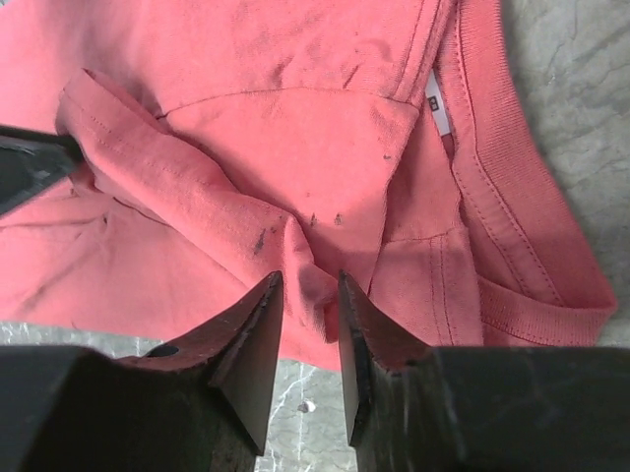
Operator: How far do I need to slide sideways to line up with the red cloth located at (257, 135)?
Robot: That's 25 mm left.
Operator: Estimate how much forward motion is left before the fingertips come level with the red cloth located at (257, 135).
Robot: 68 mm forward.
